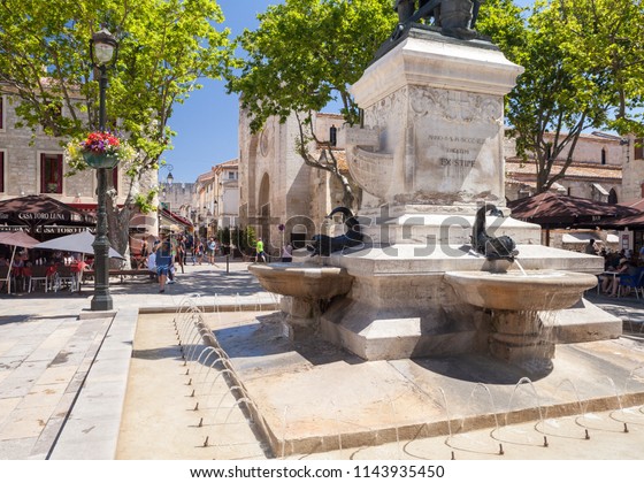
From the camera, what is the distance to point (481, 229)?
5334 mm

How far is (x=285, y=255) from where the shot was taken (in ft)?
61.9

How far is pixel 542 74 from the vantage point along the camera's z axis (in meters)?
16.9

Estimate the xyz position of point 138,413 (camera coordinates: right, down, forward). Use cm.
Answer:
(-148, 138, 376)

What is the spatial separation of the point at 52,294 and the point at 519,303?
43.8 ft

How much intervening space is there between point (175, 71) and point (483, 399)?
1524cm

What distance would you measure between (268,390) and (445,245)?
2651mm

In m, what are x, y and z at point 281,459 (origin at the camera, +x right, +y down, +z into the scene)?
(-0.26, 1.38, 2.97)

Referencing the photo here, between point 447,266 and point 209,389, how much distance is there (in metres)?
2.71

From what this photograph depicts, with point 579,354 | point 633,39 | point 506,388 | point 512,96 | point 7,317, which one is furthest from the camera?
point 512,96

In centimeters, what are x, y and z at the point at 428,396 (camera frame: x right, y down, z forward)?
(88, 128, 389)

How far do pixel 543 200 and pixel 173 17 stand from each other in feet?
43.6

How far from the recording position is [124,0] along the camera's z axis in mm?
14036

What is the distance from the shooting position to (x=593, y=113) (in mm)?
16658

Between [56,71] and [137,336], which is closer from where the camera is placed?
[137,336]

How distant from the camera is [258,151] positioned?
44.9 m

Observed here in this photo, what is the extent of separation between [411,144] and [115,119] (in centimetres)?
1434

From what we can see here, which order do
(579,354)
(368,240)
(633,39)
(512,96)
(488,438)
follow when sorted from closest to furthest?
(488,438) < (579,354) < (368,240) < (633,39) < (512,96)

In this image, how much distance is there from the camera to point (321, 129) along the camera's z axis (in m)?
39.6

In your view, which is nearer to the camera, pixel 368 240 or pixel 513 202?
pixel 368 240

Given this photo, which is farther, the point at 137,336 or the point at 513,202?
the point at 513,202

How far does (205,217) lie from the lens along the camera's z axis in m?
68.2

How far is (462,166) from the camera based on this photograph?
596cm
